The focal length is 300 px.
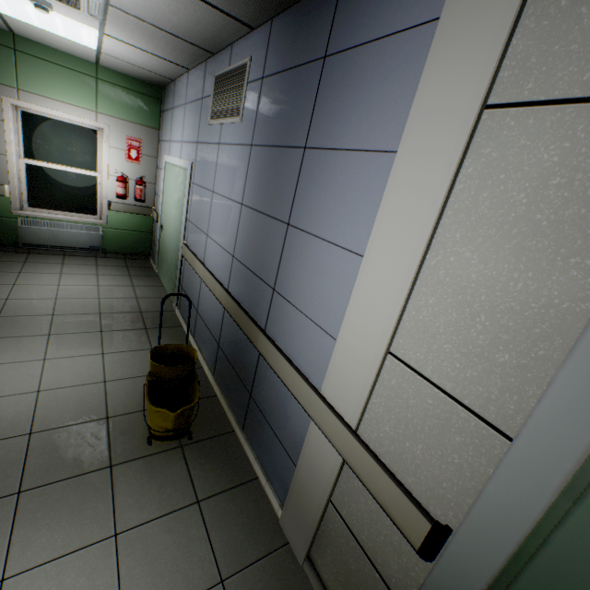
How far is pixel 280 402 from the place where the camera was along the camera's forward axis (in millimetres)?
2121

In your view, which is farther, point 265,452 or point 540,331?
point 265,452

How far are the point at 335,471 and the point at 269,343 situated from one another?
0.90 metres

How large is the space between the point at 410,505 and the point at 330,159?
5.63ft

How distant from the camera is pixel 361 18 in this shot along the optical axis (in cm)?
148

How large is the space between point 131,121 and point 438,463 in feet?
21.9

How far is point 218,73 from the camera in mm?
3068

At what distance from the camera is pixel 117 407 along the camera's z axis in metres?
2.69

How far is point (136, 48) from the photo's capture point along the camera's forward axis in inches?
140

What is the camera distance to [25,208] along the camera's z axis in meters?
5.15

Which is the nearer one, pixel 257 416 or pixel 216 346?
pixel 257 416

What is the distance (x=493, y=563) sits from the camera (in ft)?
3.25

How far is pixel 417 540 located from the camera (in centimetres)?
118

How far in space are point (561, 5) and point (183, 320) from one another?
4267 millimetres

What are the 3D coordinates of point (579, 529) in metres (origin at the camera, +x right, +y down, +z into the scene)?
(0.79, 0.66, 0.82)

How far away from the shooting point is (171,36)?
2.94 m

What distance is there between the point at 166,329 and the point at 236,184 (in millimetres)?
2346

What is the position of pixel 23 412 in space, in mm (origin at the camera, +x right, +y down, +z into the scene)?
(-2225, 963, 2418)

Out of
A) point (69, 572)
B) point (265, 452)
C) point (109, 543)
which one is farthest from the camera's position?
point (265, 452)

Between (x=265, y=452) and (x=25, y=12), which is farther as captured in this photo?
(x=25, y=12)

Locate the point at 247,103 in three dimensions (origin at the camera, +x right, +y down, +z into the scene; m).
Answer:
(-0.41, -1.65, 2.54)

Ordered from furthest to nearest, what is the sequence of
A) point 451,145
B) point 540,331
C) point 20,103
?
point 20,103 → point 451,145 → point 540,331

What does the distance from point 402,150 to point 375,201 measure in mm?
239
